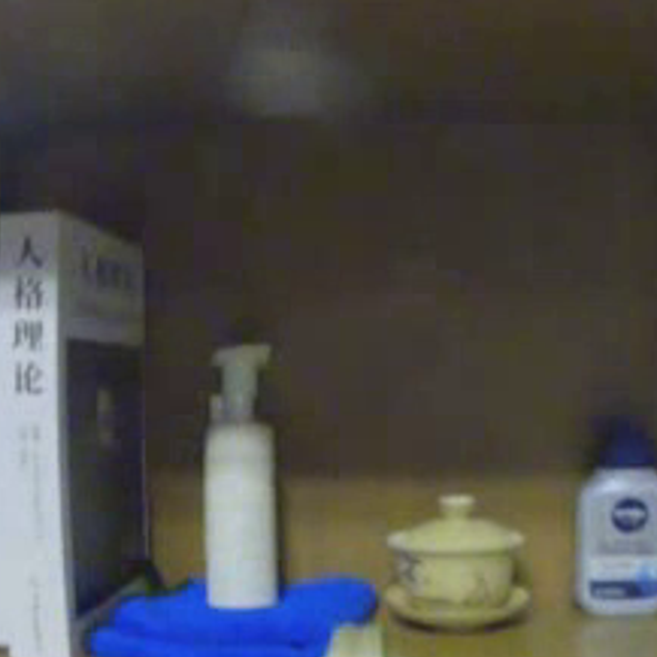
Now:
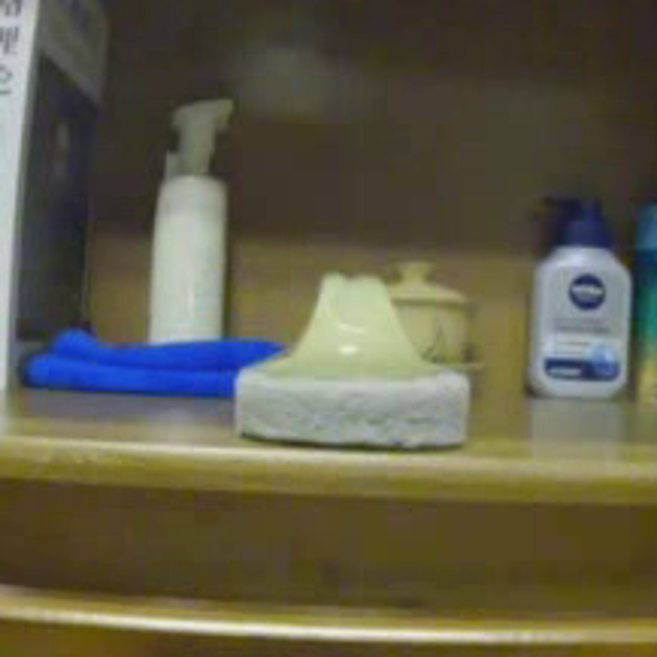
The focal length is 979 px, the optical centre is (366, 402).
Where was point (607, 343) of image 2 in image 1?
[651, 562]
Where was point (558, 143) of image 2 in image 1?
[603, 336]
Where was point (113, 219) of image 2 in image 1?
[166, 464]
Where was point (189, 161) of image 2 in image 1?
[233, 407]
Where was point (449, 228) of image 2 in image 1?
[497, 449]
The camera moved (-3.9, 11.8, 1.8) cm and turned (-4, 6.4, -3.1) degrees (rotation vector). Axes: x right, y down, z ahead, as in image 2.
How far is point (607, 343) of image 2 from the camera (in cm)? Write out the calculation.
Same point in image 1: (651, 562)
Lens distortion: too large to triangulate
Depth by eye ≈ 56.9 cm
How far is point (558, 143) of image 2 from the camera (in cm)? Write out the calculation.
Same point in image 1: (603, 336)
Lens distortion: too large to triangulate
Depth by eye ≈ 59.7 cm
